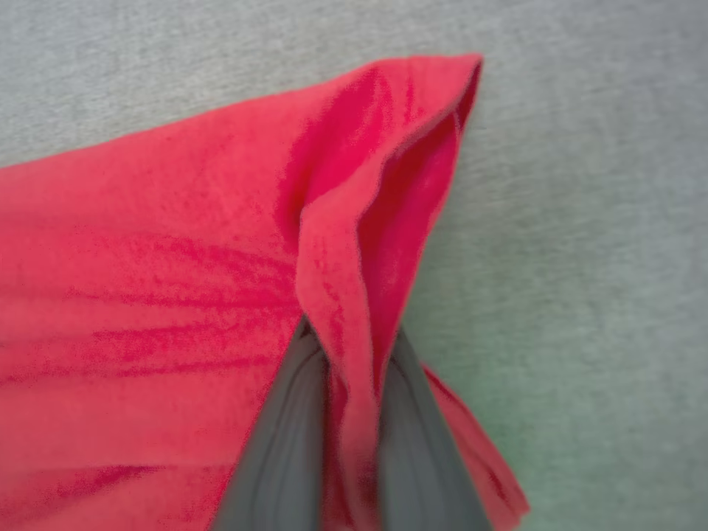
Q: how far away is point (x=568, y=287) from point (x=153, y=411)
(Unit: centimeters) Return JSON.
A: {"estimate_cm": 11.5}
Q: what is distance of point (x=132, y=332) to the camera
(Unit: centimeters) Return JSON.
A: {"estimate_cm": 10.0}
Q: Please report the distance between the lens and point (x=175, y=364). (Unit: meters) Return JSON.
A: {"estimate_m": 0.099}
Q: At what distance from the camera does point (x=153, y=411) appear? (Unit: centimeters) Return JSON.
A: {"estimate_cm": 9.7}
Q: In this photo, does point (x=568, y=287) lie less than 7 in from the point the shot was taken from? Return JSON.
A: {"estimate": true}
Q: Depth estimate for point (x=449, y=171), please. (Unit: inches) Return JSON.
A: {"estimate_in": 3.7}
